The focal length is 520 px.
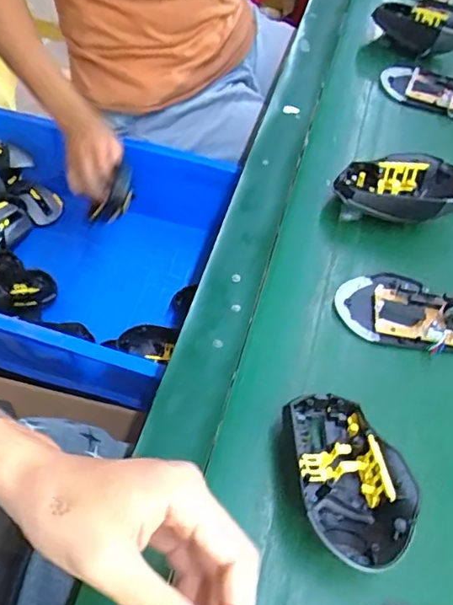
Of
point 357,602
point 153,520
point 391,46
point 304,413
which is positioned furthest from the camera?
point 391,46

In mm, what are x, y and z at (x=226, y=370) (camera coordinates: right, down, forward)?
(-1, 52, 396)

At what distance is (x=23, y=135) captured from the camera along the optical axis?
0.87 meters

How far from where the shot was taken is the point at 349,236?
1.664 ft

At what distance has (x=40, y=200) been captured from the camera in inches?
35.67

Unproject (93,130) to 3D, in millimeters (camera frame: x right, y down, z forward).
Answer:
(-182, -230, 725)

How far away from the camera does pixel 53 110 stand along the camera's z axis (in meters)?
0.74

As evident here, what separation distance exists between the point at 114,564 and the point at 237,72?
0.83 metres

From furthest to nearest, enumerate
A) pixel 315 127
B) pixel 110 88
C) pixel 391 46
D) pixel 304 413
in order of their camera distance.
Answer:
1. pixel 110 88
2. pixel 391 46
3. pixel 315 127
4. pixel 304 413

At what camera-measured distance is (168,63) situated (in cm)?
82.9

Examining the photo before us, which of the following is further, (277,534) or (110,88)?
(110,88)

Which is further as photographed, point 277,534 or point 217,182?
point 217,182

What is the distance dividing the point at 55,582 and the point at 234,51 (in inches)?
31.20

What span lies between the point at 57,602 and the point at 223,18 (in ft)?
2.64

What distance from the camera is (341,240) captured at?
19.85 inches

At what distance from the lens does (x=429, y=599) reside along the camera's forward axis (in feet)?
1.02

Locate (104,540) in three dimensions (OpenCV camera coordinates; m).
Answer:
(-0.051, 0.100, 0.207)

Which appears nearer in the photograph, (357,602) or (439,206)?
(357,602)

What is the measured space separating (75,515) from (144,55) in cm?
76.9

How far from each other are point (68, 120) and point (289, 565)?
64.4 centimetres

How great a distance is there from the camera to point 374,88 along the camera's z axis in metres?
0.65

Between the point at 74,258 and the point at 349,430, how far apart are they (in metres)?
0.66

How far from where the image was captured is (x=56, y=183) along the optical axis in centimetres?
89.5
